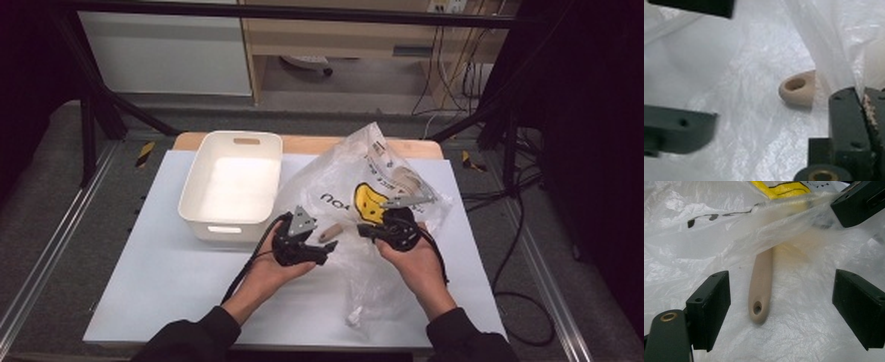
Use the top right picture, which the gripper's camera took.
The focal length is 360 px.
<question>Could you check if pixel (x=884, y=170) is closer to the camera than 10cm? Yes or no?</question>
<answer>yes</answer>
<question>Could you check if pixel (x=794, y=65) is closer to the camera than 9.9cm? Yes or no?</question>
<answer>no</answer>
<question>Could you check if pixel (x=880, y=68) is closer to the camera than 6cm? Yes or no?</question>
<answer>no</answer>
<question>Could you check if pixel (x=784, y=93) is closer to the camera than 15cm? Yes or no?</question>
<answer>no</answer>
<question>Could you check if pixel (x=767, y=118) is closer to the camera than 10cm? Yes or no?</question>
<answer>no</answer>
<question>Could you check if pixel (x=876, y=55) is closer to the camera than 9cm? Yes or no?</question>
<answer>no</answer>
